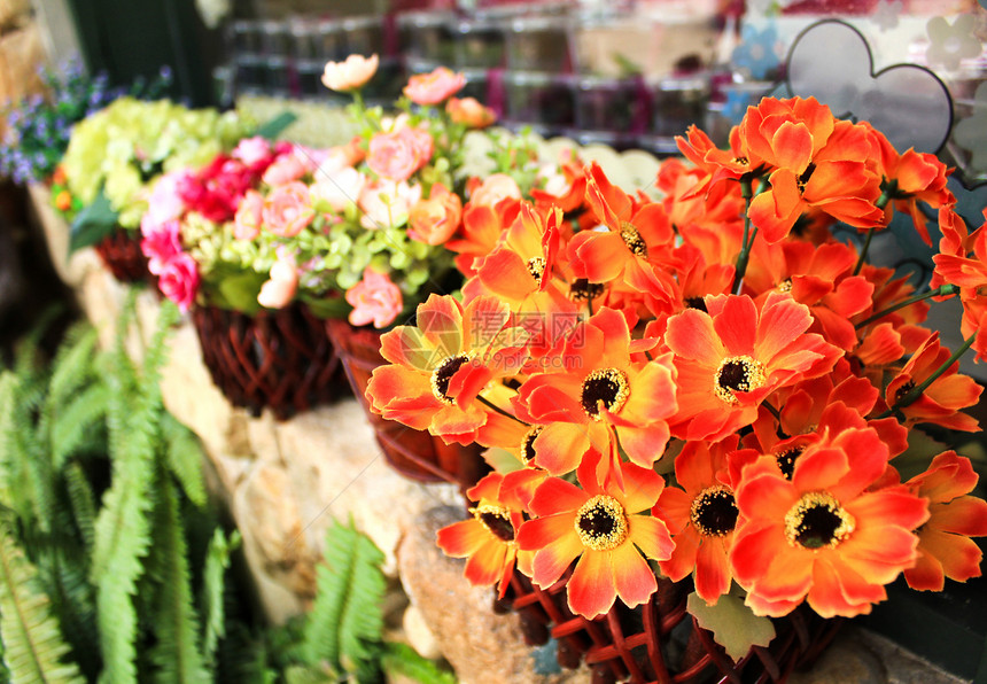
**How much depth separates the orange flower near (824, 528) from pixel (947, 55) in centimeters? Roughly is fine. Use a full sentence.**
Relative to the camera, pixel (947, 55) is deeper than the orange flower near (824, 528) by 18 centimetres.

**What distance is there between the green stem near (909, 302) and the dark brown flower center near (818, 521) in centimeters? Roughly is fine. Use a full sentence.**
The green stem near (909, 302) and the dark brown flower center near (818, 521) are 12 centimetres apart.

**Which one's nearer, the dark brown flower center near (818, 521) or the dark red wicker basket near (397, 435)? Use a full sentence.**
Depth-wise, of the dark brown flower center near (818, 521) and the dark red wicker basket near (397, 435), the nearer is the dark brown flower center.

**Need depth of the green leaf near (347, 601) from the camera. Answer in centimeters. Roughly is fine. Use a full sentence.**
The estimated depth of the green leaf near (347, 601) from the camera is 62 centimetres.

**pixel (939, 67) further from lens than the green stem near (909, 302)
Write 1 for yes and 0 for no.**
1

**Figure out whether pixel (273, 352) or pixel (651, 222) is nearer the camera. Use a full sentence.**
Between pixel (651, 222) and pixel (273, 352), the one that comes first in depth is pixel (651, 222).

